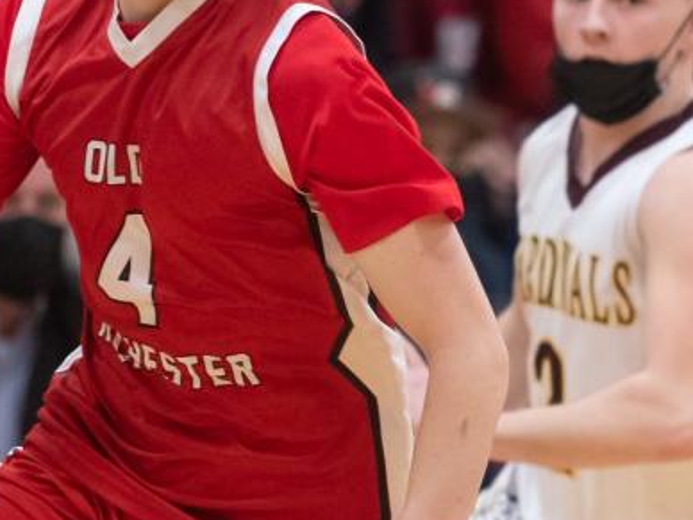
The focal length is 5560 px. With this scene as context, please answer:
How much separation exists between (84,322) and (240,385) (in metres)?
0.39

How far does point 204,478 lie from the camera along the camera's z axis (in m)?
8.04

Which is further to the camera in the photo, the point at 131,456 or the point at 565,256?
the point at 565,256

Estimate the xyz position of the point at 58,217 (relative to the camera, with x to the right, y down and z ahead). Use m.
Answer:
(-0.61, -0.09, 11.73)

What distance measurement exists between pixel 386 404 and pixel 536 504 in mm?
1884

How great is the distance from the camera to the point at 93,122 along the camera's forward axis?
25.6 feet

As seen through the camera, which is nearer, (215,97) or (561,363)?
(215,97)

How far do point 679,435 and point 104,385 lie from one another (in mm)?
1143

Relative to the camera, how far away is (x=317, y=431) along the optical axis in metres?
8.00

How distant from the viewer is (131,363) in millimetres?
8076

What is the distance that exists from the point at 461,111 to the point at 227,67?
5.90 metres

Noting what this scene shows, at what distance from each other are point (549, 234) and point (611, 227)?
0.23 meters

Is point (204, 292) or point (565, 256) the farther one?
point (565, 256)

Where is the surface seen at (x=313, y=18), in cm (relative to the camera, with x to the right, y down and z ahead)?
(-5, -33, 760)

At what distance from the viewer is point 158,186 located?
25.3ft

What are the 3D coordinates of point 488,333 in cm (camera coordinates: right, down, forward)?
(19, 10, 729)

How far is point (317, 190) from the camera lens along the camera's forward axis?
7.38 meters

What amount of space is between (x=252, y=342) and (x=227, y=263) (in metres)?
0.15

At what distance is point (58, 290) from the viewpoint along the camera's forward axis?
11759 mm

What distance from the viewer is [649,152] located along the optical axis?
9.48 metres

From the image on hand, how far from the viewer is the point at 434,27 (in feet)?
49.3
